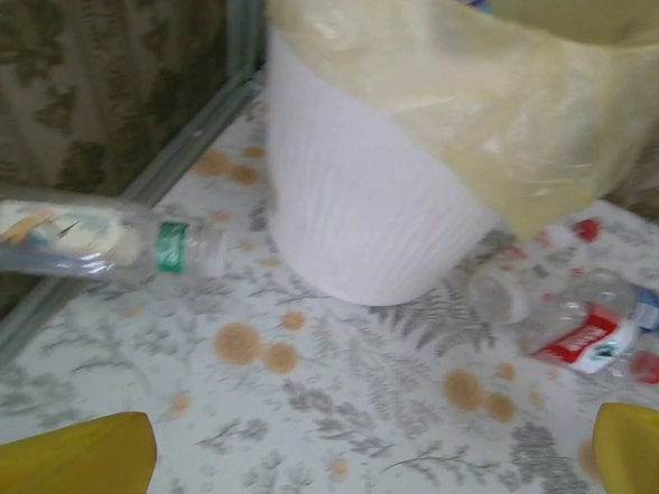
Which half of the picture would contain the green-capped bottle @ 91,235, left or right, after a flip that keeps the left and right edges where they are? -> left
Exchanging the red-labelled bottle @ 588,334 with the green-capped bottle @ 91,235, does the green-capped bottle @ 91,235 travel toward the image's left or right side? -> right
Would you agree or disagree that, from the camera's view, the red-labelled bottle @ 588,334 is not on the gripper's right? -> disagree
If pixels are streamed from the bottom row upward, does the green-capped bottle @ 91,235 arrive after the red-labelled bottle @ 588,334? -> yes
